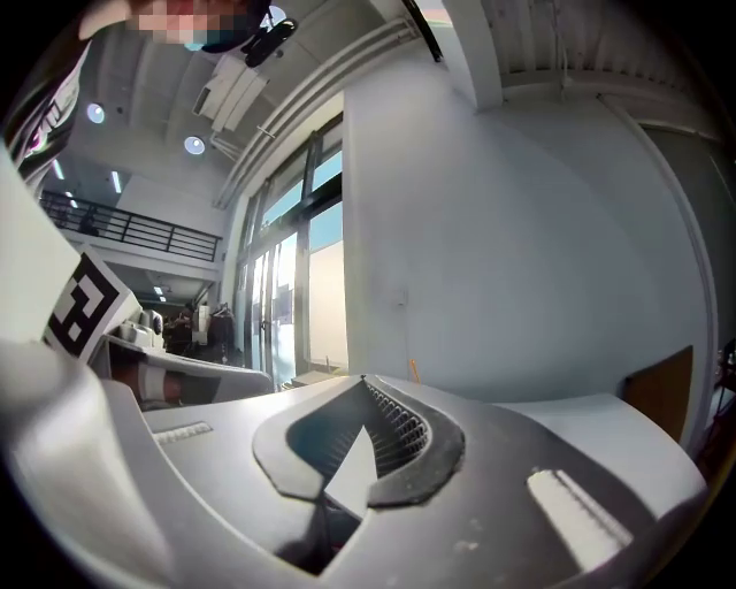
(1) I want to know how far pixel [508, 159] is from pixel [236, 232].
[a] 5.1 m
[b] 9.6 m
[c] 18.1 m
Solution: a
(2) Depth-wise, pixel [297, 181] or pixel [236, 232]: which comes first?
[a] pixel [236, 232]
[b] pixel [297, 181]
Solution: b
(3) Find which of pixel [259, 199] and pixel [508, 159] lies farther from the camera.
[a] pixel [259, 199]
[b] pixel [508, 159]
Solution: a
